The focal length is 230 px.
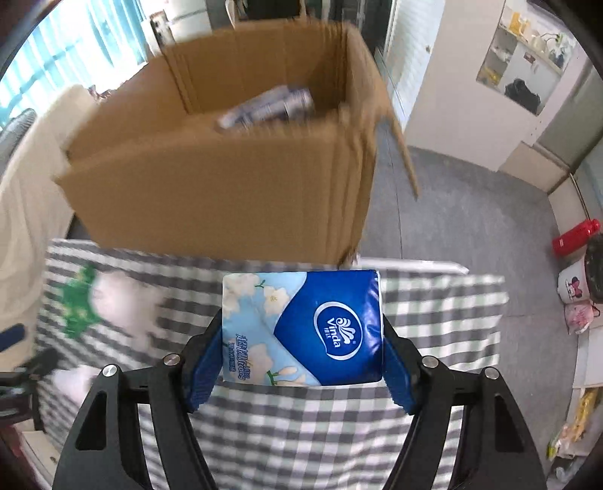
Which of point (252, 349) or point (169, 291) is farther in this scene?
point (169, 291)

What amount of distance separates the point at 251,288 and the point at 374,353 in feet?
0.205

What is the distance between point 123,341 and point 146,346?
0.030 meters

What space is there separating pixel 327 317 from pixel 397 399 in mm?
47

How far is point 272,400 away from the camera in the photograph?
15.7 centimetres

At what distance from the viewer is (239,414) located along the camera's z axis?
0.489 ft

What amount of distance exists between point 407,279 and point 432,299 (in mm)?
34

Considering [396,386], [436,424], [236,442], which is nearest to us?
[436,424]

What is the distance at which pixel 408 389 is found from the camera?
6.5 centimetres

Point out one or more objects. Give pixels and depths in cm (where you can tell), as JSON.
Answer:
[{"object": "open cardboard box", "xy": [226, 204]}, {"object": "red flask", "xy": [575, 238]}, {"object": "blue Vinda tissue pack", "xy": [302, 328], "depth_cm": 9.5}, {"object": "checked tablecloth", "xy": [433, 313], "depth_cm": 19.2}]

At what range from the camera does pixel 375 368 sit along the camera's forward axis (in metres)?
0.088

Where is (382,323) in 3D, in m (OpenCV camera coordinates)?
(0.035, 0.032, 0.095)

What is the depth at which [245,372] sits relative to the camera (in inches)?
3.59

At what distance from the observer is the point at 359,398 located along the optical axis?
0.526ft

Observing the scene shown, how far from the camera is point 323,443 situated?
0.467 ft

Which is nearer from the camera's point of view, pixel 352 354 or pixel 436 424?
pixel 436 424

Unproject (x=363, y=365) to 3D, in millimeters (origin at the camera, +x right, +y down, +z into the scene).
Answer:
(26, 50, 89)

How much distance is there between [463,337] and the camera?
0.597 feet
